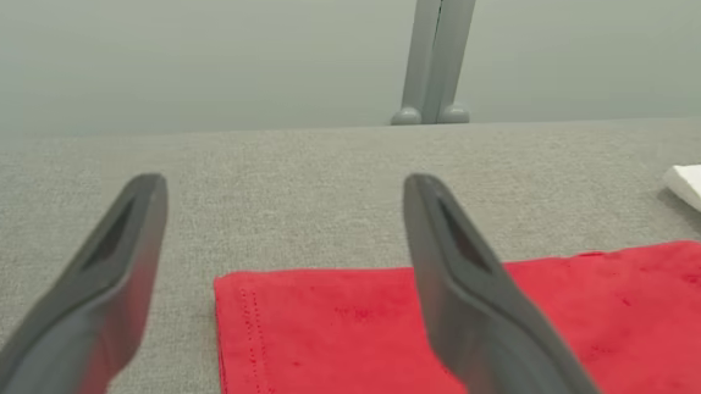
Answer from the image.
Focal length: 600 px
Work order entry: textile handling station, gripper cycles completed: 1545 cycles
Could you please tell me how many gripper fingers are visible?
Two

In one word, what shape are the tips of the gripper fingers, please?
Rounded

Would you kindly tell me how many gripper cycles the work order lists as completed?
The work order lists 1545 completed gripper cycles.

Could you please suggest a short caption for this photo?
Gripper above a cloth

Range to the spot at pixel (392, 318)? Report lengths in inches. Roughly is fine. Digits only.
11

